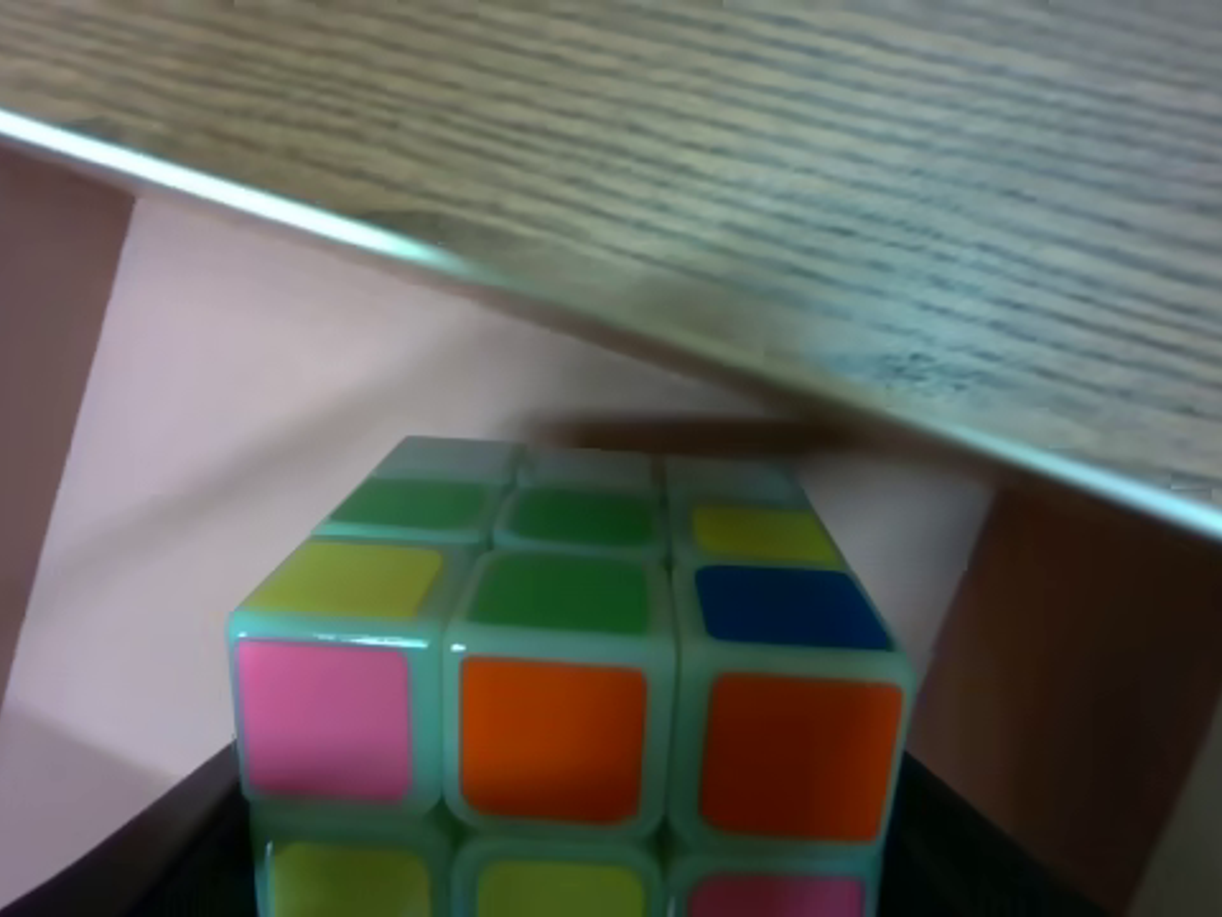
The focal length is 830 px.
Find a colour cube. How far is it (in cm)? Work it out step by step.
Pixel: (563, 620)
Opposite edges: (554, 829), (564, 554)
Apparent size = √((564 − 554)² + (829 − 554)²) = 275 px
Physical size ≈ 2.3 cm
Depth = focal length × physical size / apparent size = 830 × 2.3 / 275 = 6.9 cm
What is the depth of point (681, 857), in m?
0.068
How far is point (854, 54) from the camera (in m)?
0.151
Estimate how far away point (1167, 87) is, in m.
0.141
